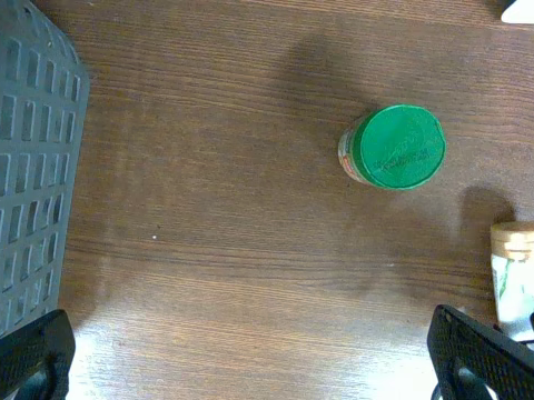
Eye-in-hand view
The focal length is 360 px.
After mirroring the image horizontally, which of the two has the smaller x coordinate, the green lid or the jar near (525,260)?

the jar

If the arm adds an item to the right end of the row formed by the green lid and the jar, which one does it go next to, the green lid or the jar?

the jar

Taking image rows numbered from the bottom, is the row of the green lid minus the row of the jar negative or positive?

positive

